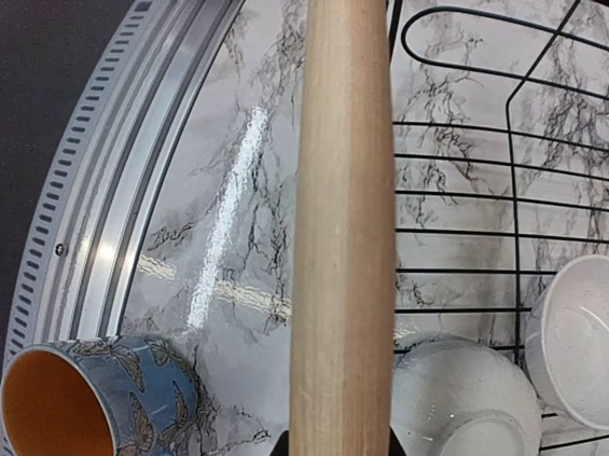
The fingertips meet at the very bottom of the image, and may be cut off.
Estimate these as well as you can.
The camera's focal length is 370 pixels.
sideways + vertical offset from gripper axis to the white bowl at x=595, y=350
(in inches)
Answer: Right: 7.5in, down: 2.6in.
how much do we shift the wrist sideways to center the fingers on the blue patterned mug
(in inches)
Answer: Left: 6.5in.
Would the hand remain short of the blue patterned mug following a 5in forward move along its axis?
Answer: No.
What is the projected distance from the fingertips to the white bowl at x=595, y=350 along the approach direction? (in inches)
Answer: 3.8in.
